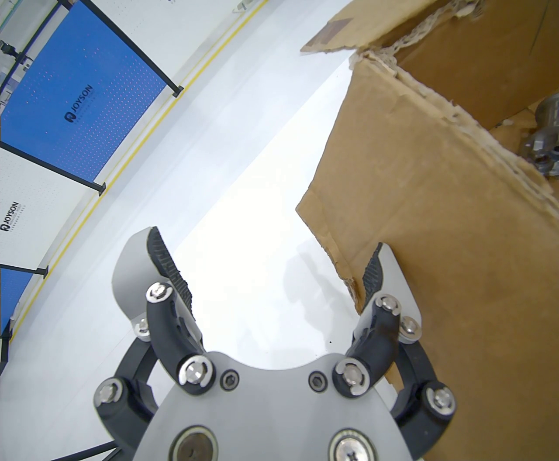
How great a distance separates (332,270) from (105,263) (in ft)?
7.28

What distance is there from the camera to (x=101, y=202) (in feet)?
7.30

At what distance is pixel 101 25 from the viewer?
1.58 meters

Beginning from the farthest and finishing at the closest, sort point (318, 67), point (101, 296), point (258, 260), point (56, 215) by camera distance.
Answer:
point (56, 215)
point (101, 296)
point (318, 67)
point (258, 260)

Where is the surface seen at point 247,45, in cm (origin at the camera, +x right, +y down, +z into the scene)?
(-21.8, -175.2, 185.0)

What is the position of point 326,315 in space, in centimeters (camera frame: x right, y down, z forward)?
(5.9, 8.7, 22.4)

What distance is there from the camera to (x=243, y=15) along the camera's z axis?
6.862 feet

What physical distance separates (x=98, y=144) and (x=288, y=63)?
2.04 meters

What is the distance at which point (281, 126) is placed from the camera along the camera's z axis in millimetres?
1322

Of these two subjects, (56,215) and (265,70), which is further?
(56,215)

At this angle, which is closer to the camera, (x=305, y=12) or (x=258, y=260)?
(x=258, y=260)

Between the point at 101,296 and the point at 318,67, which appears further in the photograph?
the point at 101,296

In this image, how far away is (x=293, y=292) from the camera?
0.25 metres

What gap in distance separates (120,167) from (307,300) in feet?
9.06

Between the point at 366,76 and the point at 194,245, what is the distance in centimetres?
31.8

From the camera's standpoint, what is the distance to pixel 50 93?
1648 millimetres

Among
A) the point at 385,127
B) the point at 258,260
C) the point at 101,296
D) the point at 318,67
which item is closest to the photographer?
the point at 385,127

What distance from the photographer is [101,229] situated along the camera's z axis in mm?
2031

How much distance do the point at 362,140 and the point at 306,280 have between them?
167 mm

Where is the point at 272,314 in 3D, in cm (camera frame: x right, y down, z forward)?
(0.2, 9.6, 25.1)

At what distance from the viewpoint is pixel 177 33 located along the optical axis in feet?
6.30

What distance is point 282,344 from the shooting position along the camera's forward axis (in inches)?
9.25

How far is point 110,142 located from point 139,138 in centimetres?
29.3
